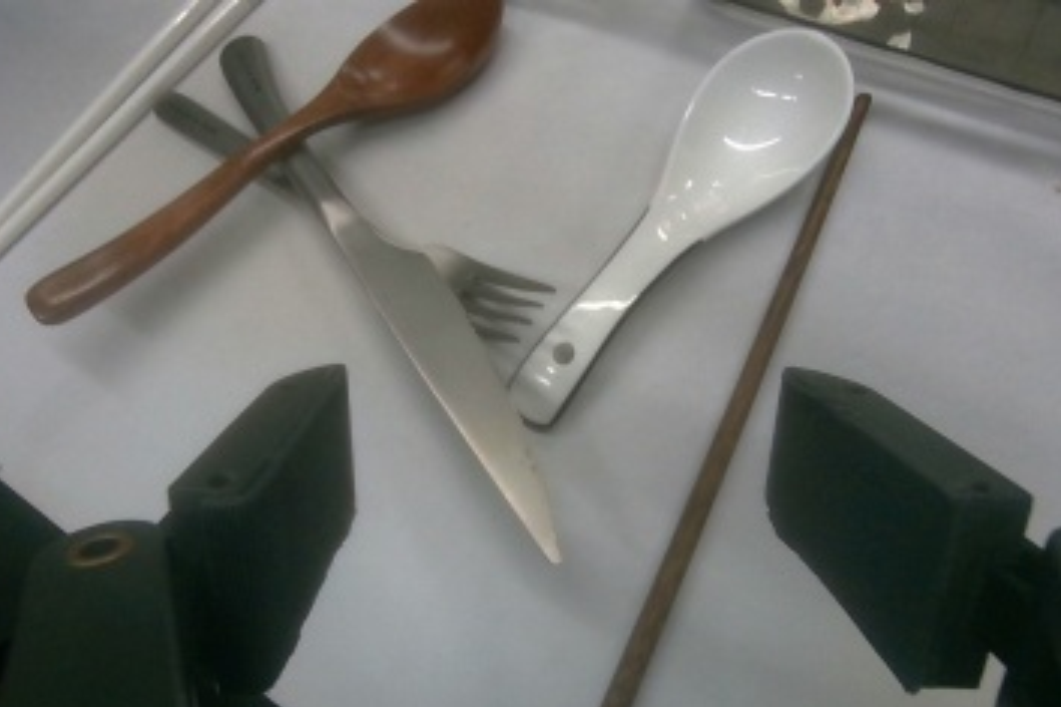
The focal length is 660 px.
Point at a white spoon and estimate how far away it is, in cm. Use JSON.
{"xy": [764, 115], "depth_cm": 18.9}
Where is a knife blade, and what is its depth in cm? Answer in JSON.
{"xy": [416, 302], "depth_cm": 18.1}
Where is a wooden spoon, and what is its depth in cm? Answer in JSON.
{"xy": [419, 55], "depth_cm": 21.6}
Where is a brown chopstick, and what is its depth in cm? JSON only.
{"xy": [644, 636], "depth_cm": 15.5}
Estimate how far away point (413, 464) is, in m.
0.182
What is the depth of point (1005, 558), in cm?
6.6
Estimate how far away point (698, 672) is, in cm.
15.1
